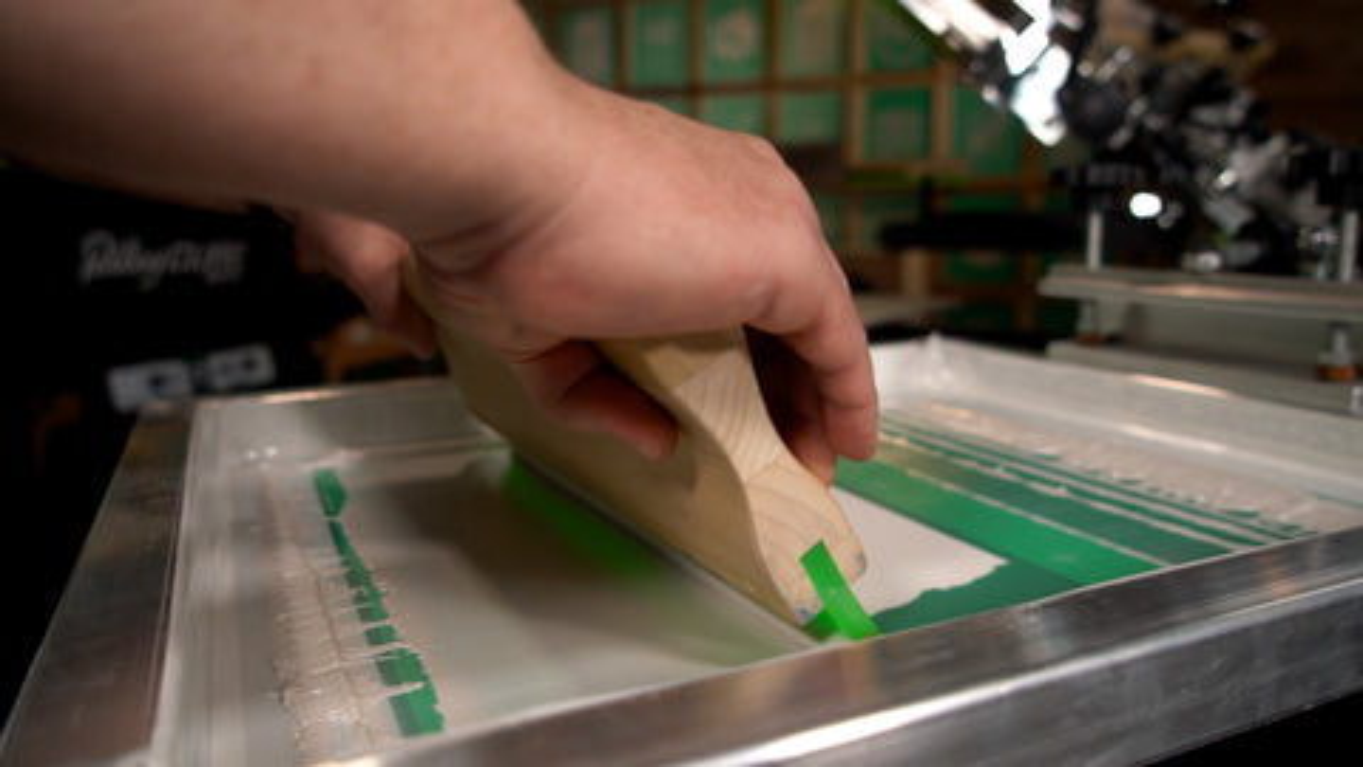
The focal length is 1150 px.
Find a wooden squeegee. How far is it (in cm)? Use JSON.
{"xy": [699, 478], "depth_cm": 44.9}
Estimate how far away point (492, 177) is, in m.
0.310
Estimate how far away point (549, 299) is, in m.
0.337
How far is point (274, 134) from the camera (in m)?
0.284
